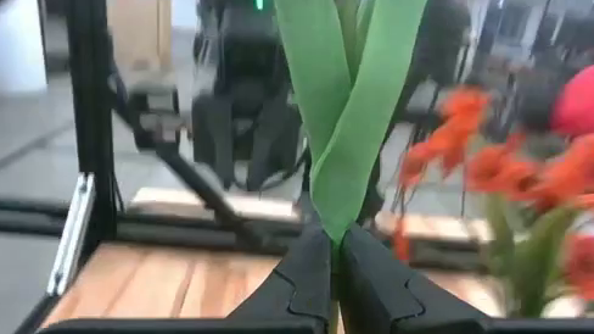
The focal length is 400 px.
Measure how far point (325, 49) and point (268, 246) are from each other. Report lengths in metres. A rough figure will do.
0.52 metres
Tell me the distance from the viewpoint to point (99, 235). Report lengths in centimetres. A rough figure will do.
56 centimetres
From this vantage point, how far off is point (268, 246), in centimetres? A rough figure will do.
59 centimetres
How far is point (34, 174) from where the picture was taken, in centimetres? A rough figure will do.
244 centimetres
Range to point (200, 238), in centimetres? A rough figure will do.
59 centimetres
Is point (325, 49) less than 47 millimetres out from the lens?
nope
